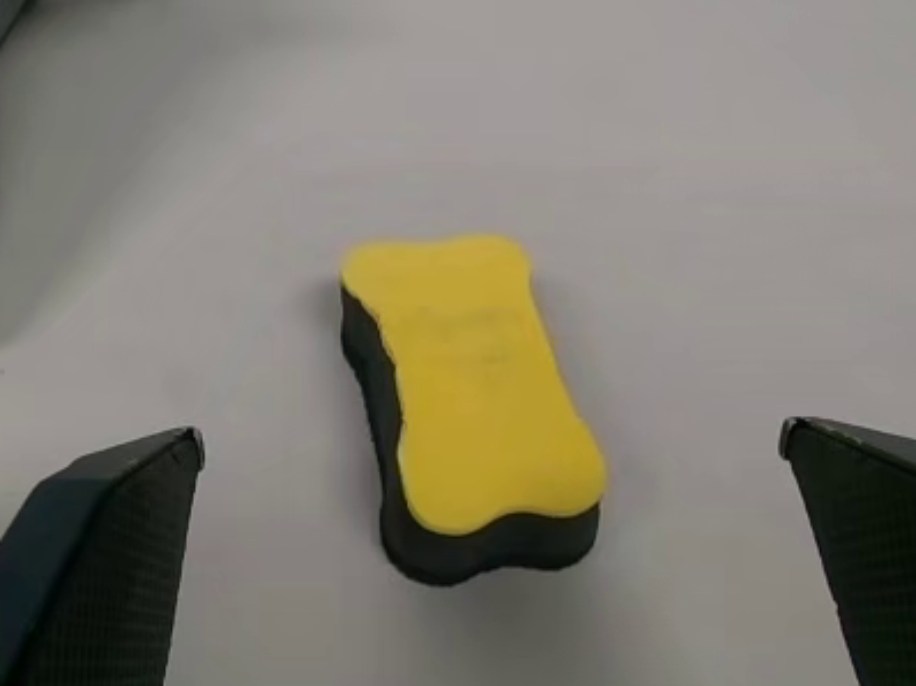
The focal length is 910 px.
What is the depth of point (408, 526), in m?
0.145
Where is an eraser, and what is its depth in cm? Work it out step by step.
Position in the image: (470, 406)
Edges: (372, 425), (565, 385)
Size in the image = √((565 - 372)² + (425 - 385)²) = 197 px
Real size ≈ 3.5 cm
Distance from the camera = focal length × real size / size in the image = 910 × 3.5 / 197 = 16.2 cm
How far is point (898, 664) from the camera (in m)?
0.081
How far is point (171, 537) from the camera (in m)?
0.094
